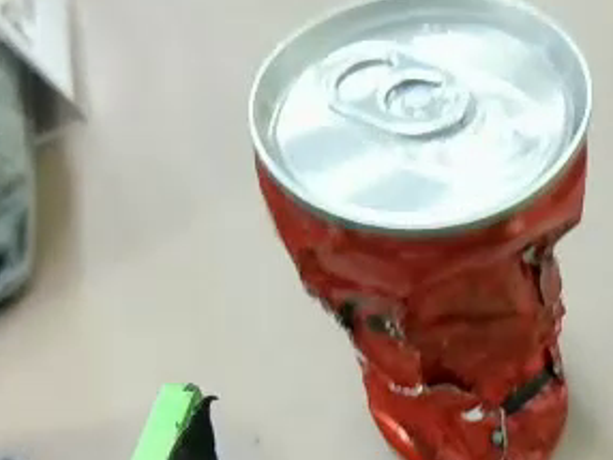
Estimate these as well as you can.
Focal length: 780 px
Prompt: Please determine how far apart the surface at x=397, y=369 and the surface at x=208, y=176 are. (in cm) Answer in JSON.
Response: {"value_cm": 15.4}

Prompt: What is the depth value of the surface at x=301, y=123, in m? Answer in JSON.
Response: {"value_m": 0.118}

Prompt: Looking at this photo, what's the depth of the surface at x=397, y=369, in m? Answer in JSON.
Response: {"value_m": 0.154}

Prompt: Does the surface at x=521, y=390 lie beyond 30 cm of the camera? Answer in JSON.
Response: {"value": false}

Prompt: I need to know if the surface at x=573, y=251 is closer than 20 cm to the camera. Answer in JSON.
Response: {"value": false}

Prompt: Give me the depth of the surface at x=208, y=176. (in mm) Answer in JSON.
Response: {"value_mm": 290}

